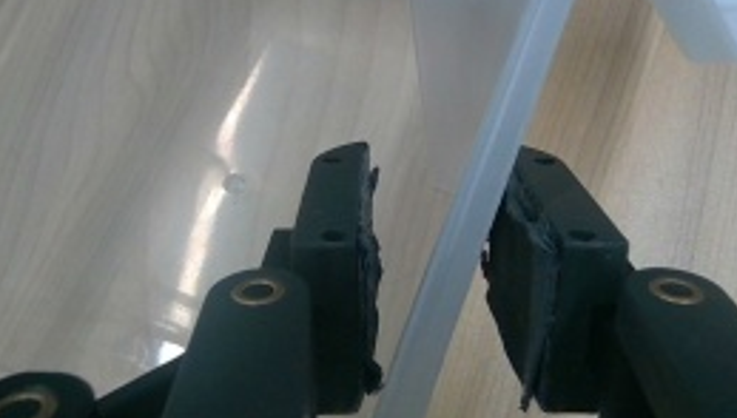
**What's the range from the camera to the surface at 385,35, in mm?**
Around 190mm.

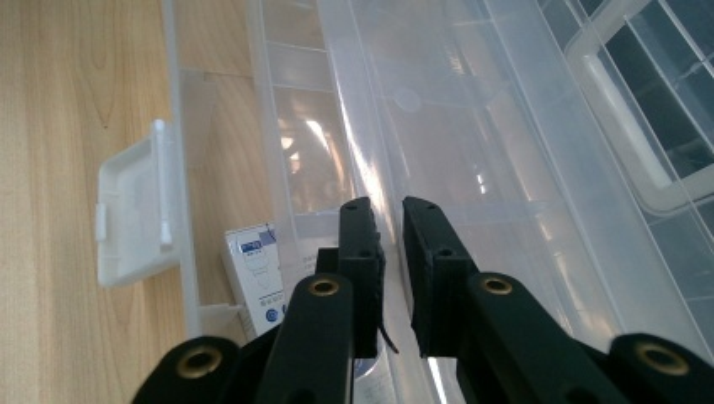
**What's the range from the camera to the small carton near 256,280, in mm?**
Around 217mm.

